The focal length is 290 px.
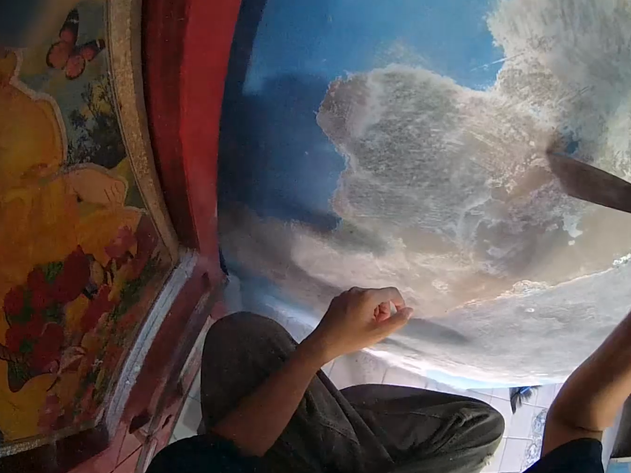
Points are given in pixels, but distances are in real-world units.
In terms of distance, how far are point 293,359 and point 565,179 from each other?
341 mm

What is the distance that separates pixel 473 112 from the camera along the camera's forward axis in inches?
6.96

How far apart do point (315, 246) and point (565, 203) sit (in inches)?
14.30

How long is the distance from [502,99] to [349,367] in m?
0.96

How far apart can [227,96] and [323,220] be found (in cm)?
20.5

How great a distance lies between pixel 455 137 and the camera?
0.663ft

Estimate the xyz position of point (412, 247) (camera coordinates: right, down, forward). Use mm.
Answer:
(122, 15, 352)

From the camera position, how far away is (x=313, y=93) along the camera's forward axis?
0.756ft

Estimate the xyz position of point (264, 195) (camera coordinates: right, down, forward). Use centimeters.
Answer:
(-7.5, -5.8, 41.2)

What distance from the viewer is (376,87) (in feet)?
0.66

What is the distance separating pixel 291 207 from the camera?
15.95 inches

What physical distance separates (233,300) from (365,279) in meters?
0.61

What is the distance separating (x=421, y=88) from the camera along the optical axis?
0.18m

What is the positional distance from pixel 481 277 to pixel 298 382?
0.27 metres

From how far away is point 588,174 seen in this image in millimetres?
126

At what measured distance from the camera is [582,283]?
250 mm

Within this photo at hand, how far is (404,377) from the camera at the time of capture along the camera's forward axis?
0.98 meters

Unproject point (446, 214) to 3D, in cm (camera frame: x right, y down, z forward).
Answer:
(13.4, -2.2, 27.7)
